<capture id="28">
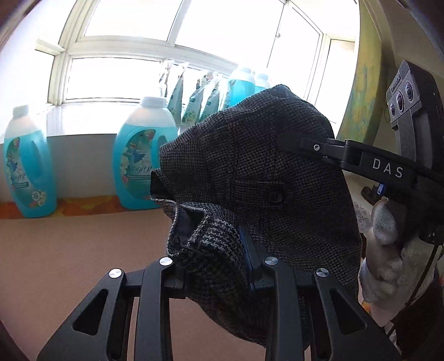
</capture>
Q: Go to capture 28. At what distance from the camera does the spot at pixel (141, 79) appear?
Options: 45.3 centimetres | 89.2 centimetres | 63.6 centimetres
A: 89.2 centimetres
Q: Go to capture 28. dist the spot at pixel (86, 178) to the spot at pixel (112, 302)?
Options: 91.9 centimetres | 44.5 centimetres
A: 44.5 centimetres
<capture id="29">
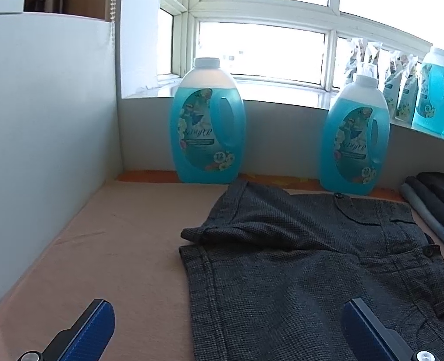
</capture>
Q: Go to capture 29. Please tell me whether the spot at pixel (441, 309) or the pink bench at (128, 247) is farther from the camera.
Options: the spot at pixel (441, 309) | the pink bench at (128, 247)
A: the pink bench at (128, 247)
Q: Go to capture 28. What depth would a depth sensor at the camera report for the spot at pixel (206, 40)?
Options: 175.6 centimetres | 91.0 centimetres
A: 91.0 centimetres
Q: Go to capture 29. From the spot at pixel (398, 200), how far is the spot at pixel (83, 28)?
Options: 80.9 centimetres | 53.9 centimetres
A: 80.9 centimetres
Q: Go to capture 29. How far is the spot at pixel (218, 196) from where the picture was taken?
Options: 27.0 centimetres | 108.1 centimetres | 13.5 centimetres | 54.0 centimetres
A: 54.0 centimetres
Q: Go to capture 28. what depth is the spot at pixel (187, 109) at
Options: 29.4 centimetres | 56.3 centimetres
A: 56.3 centimetres
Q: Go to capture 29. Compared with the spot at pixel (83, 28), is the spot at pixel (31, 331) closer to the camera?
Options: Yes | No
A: Yes
